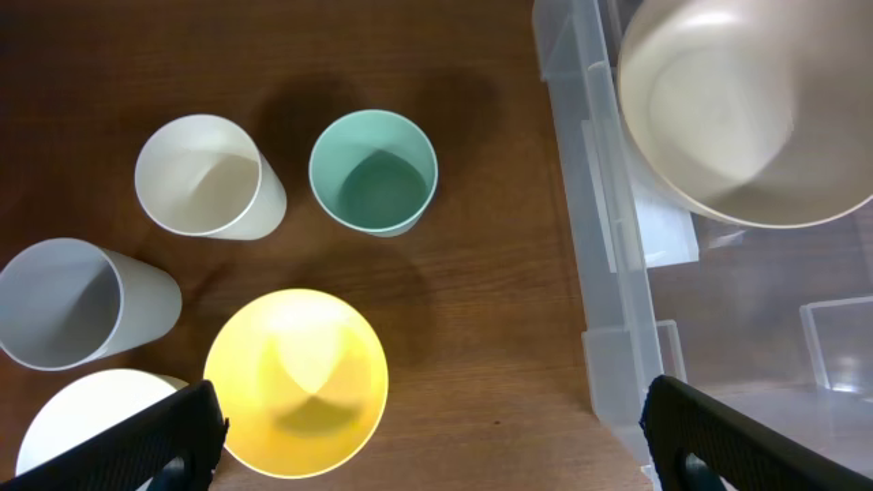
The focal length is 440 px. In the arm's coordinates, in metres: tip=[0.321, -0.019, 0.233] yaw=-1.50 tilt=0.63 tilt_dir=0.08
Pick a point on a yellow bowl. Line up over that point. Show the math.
Yellow bowl: pixel (295, 362)
Spot straight below the gripper: (438, 345)
Error right in the picture ~ -0.107 m
Error up in the picture ~ -0.013 m
Picture right, in the arm's axes = (cos(yaw), sin(yaw)) = (cos(-1.50), sin(-1.50)) = (0.071, -0.997)
Picture up, in the arm's axes = (-sin(yaw), cos(yaw)) = (0.997, 0.071)
Move = error right * picture right + error up * picture up = -0.107 * (0.071, -0.997) + (-0.013) * (0.997, 0.071) = (-0.021, 0.106) m
Goal = tip + move = (0.321, -0.019) + (-0.021, 0.106) = (0.300, 0.087) m
Length of the move = sqrt((-0.021)**2 + 0.106**2) = 0.108 m
Lined up already (within 0.02 m)? 0.108 >= 0.02, so no
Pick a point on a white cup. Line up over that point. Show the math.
White cup: pixel (210, 191)
Spot straight below the gripper: (438, 345)
Error right in the picture ~ -0.172 m
Error up in the picture ~ 0.112 m
Picture right, in the arm's axes = (cos(yaw), sin(yaw)) = (cos(-1.50), sin(-1.50)) = (0.071, -0.997)
Picture up, in the arm's axes = (-sin(yaw), cos(yaw)) = (0.997, 0.071)
Move = error right * picture right + error up * picture up = -0.172 * (0.071, -0.997) + 0.112 * (0.997, 0.071) = (0.099, 0.179) m
Goal = tip + move = (0.321, -0.019) + (0.099, 0.179) = (0.420, 0.160) m
Length of the move = sqrt(0.099**2 + 0.179**2) = 0.205 m
Lined up already (within 0.02 m)? 0.205 >= 0.02, so no
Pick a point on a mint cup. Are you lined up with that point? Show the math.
Mint cup: pixel (374, 172)
Spot straight below the gripper: (438, 345)
Error right in the picture ~ -0.052 m
Error up in the picture ~ 0.134 m
Picture right, in the arm's axes = (cos(yaw), sin(yaw)) = (cos(-1.50), sin(-1.50)) = (0.071, -0.997)
Picture up, in the arm's axes = (-sin(yaw), cos(yaw)) = (0.997, 0.071)
Move = error right * picture right + error up * picture up = -0.052 * (0.071, -0.997) + 0.134 * (0.997, 0.071) = (0.130, 0.061) m
Goal = tip + move = (0.321, -0.019) + (0.130, 0.061) = (0.451, 0.042) m
Length of the move = sqrt(0.130**2 + 0.061**2) = 0.144 m
Lined up (within 0.02 m)? 0.144 >= 0.02, so no
